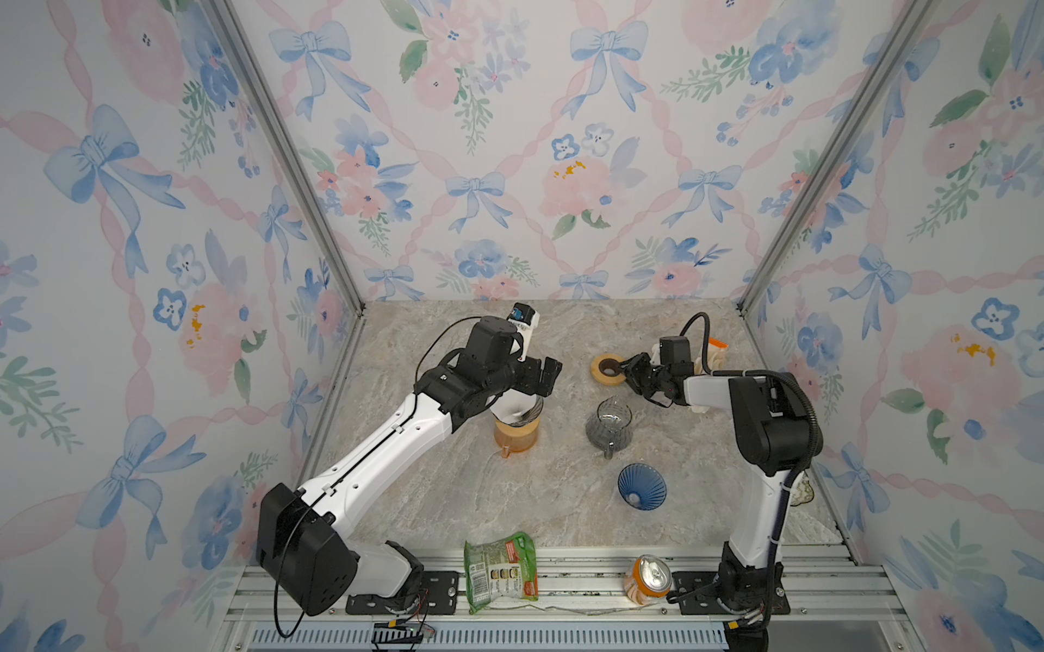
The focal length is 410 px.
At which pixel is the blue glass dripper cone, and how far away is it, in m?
(642, 488), 0.847 m
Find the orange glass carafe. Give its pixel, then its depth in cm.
(509, 439), 87.9 cm
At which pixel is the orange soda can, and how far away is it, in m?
(648, 570), 0.684 m
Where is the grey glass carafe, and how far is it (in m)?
(610, 430), 0.881 m
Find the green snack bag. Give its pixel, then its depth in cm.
(503, 568), 75.1 cm
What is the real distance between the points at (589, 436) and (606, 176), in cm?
61.5
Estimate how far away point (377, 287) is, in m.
1.219
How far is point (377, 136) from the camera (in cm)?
88.4
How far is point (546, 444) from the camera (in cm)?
94.7
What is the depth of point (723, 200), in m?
1.012
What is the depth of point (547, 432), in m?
0.969
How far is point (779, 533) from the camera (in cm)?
60.9
